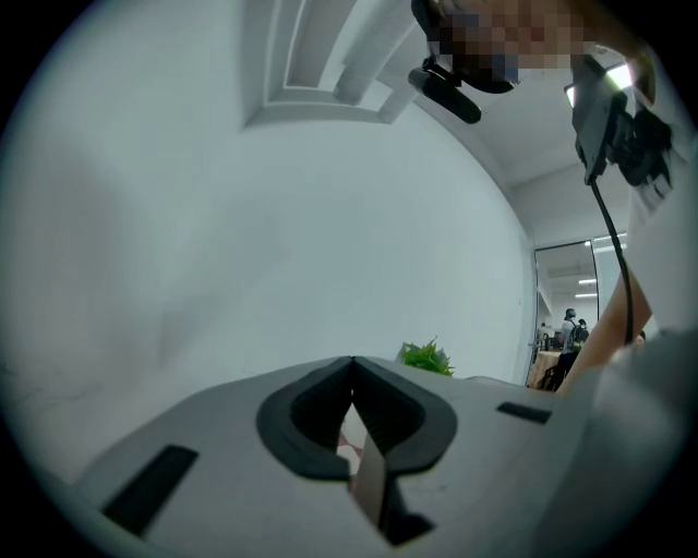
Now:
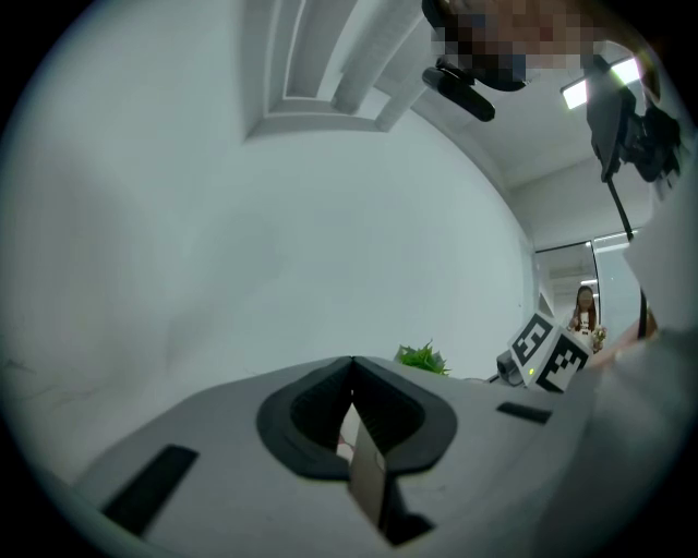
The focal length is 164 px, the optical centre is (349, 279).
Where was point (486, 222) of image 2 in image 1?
[489, 219]
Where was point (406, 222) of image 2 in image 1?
[409, 216]
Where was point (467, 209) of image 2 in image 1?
[470, 205]
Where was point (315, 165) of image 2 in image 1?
[316, 155]
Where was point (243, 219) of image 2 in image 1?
[241, 211]
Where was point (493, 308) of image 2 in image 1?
[495, 306]
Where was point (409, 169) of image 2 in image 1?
[412, 162]
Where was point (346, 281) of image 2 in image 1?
[348, 276]
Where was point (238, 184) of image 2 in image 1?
[235, 174]
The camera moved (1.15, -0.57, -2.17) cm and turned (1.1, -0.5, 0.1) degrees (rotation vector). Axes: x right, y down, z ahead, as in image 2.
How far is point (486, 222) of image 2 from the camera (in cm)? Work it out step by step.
Same point in image 1: (489, 219)
Lens distortion: too large to triangulate
Depth ≈ 92.0 cm
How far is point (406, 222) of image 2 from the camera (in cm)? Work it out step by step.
Same point in image 1: (409, 216)
Lens distortion: small
Without the rotation = (409, 216) rotated by (-1.1, 0.5, -0.1) degrees = (410, 219)
Parallax in x = 410 − 406 = 4 px, too small to triangulate
Depth ≈ 60.6 cm
